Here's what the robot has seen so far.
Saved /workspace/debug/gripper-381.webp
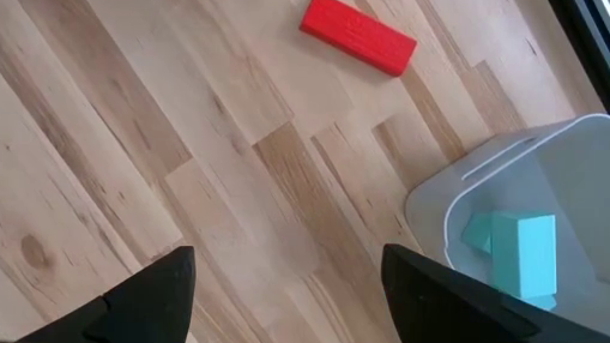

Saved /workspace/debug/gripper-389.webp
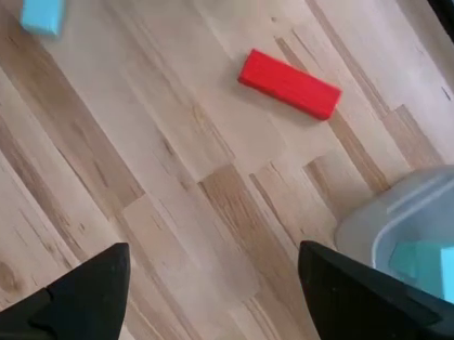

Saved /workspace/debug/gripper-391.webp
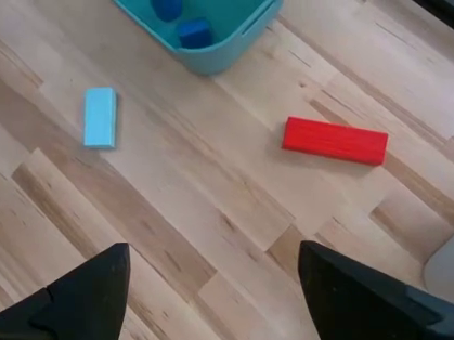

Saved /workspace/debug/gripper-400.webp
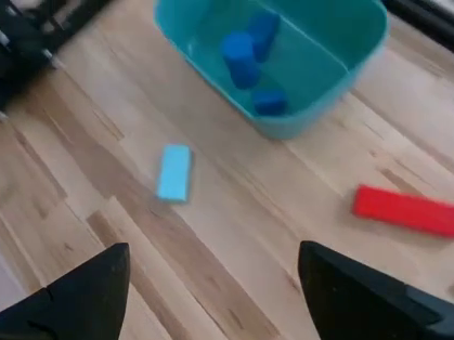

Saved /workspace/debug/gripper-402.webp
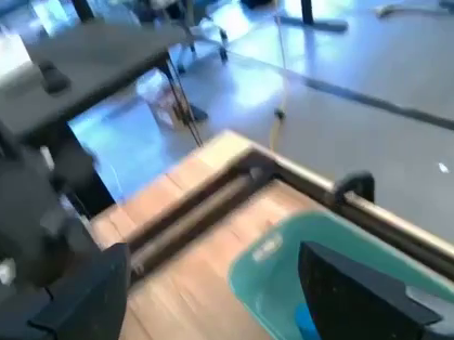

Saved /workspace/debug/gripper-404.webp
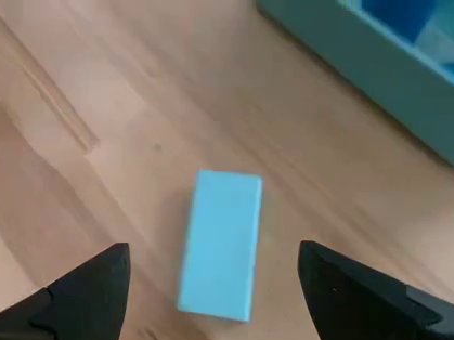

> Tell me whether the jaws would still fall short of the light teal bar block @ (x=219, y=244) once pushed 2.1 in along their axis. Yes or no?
no
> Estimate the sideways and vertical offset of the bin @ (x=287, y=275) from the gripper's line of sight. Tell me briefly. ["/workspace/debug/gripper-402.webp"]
The move is 4.8 in right and 8.0 in down.
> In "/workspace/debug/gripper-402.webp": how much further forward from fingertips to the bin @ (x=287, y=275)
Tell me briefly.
Something like 11.7 in.
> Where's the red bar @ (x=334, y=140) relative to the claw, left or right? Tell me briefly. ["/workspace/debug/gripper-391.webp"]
Confirmed: right.
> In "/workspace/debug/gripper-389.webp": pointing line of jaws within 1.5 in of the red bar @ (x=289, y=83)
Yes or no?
no
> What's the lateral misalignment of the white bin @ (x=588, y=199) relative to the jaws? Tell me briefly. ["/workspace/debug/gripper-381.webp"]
About 10.3 in right.
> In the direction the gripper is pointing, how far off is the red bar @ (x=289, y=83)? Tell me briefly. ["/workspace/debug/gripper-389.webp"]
About 9.2 in.
